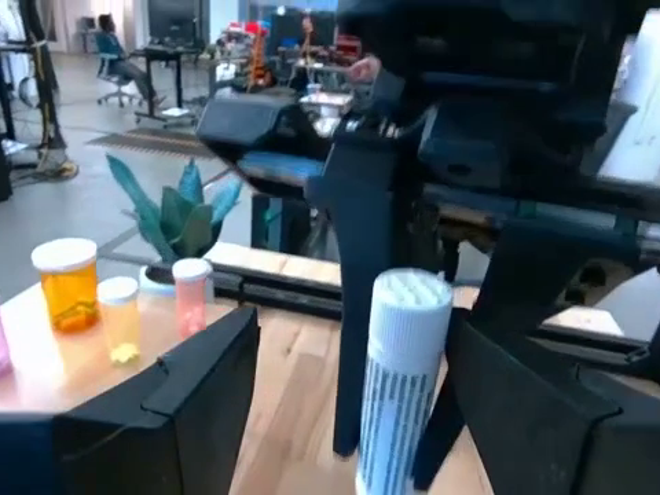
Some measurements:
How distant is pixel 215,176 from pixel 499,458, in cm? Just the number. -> 431.4
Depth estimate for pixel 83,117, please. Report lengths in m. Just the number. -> 5.253
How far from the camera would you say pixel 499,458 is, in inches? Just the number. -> 3.3
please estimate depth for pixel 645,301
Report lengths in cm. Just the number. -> 252.4
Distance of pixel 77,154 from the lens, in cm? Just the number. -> 424.4
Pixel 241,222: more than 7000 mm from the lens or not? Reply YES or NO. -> NO
